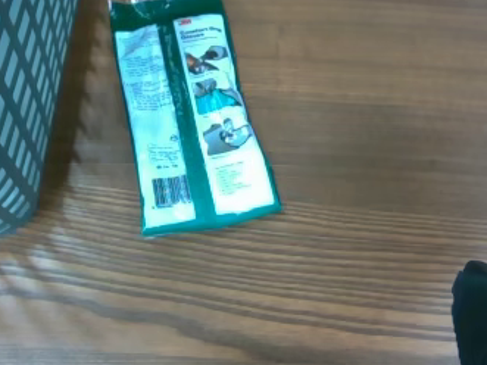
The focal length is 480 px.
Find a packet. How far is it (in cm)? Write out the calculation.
Pixel: (202, 167)
Edges: (128, 119), (243, 102)
Size in pixels = sqrt((243 - 128)^2 + (119 - 102)^2) = 116 px
Physical size: about 12.3 cm
Distance from the camera = focal length * physical size / size in pixels = 480 * 12.3 / 116 = 50.9 cm
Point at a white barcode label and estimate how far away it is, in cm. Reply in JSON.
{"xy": [169, 187], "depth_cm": 47.2}
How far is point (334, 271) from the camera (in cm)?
45.7
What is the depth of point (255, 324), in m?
0.434
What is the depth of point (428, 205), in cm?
48.9
